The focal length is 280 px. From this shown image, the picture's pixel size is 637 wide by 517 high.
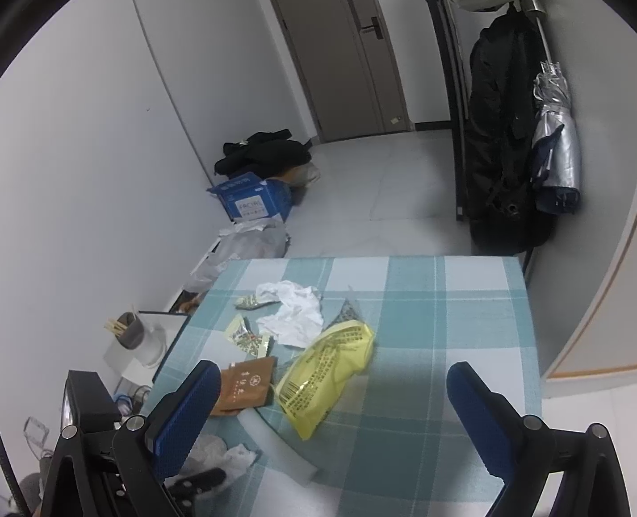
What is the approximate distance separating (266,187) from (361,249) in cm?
54.6

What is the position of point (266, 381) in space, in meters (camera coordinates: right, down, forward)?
(-0.053, 0.119, 0.246)

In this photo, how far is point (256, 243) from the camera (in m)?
1.080

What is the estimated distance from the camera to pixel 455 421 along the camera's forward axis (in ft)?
0.561

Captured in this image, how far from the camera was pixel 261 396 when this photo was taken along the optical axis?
23.2 centimetres

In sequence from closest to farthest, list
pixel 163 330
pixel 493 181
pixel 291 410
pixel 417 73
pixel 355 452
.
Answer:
1. pixel 355 452
2. pixel 291 410
3. pixel 493 181
4. pixel 163 330
5. pixel 417 73

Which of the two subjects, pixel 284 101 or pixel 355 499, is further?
pixel 284 101

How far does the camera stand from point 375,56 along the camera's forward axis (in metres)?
1.738

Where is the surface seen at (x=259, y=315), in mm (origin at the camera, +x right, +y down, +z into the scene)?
(-75, 71, 337)

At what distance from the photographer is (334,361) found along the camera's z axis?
8.70 inches

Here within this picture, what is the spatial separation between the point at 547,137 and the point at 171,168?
126.6 cm

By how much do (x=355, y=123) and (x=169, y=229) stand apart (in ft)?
6.017

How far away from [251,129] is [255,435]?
1.742 m

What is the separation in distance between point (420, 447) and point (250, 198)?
4.230 ft

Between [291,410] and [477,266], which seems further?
[477,266]

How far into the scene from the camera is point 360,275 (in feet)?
1.089

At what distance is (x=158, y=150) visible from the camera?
97.6 cm

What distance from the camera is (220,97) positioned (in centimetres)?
130.9

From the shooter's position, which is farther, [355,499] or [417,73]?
[417,73]

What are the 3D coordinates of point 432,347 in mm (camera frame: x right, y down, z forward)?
(105, 81, 231)

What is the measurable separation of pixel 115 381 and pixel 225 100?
1501 mm

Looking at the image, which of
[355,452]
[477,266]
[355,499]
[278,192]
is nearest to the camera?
[355,499]

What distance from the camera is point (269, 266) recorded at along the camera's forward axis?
1.327ft
